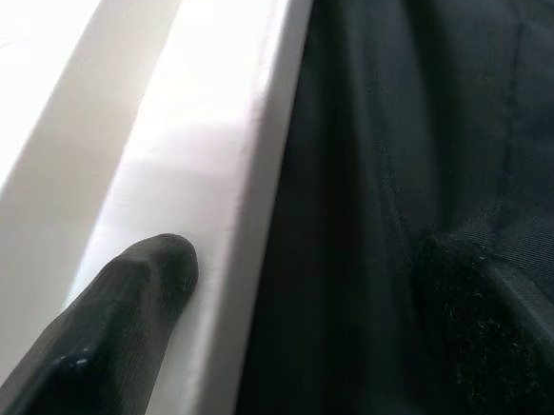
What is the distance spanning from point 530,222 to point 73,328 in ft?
0.347

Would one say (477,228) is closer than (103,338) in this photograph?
No

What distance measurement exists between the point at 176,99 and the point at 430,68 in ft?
0.289

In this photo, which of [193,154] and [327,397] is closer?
[327,397]

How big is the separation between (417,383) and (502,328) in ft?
0.098

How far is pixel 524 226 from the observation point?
3.96 inches

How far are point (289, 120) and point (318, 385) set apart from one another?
0.081 metres

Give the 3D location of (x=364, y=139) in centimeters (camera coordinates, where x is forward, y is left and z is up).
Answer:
(11.6, -2.6, 2.0)

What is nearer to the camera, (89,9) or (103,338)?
(103,338)

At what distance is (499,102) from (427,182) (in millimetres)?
36

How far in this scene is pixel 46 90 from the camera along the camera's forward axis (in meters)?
0.123

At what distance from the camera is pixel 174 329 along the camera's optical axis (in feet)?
0.284

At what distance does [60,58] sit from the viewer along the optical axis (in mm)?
124

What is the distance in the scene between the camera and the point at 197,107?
0.138 metres

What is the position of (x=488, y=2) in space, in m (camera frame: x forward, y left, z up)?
(0.136, -0.075, 0.073)

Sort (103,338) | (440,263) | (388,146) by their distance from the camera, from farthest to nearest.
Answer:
(388,146) > (440,263) > (103,338)

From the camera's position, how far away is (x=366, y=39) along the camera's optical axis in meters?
0.135

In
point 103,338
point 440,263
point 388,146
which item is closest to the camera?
point 103,338

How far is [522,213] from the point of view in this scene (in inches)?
4.01

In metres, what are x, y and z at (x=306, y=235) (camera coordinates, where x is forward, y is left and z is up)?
(0.109, -0.008, -0.008)

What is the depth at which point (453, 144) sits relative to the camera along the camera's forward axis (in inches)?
4.48

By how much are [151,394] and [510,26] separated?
0.504 ft

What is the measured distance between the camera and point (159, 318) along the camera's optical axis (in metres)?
0.076
